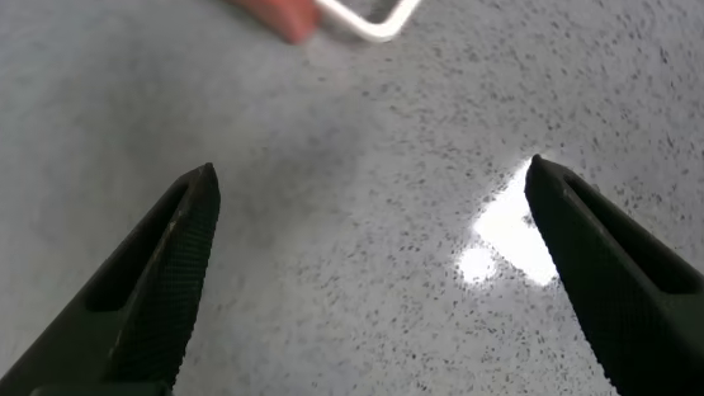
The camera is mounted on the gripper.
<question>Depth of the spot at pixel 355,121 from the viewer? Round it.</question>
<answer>From the viewpoint of this photo, the spot at pixel 355,121 is 11in away.</answer>
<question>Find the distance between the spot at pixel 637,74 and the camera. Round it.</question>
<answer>The distance from the camera to the spot at pixel 637,74 is 11in.</answer>
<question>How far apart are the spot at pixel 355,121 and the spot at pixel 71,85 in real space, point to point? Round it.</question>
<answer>The spot at pixel 355,121 and the spot at pixel 71,85 sit about 8in from each other.</answer>
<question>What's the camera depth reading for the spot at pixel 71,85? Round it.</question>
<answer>The spot at pixel 71,85 is at a depth of 11in.</answer>
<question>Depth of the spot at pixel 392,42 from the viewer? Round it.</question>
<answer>The distance from the camera to the spot at pixel 392,42 comes out to 11in.</answer>
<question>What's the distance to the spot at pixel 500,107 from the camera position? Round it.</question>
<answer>Along the camera's viewing axis, the spot at pixel 500,107 is 11in out.</answer>
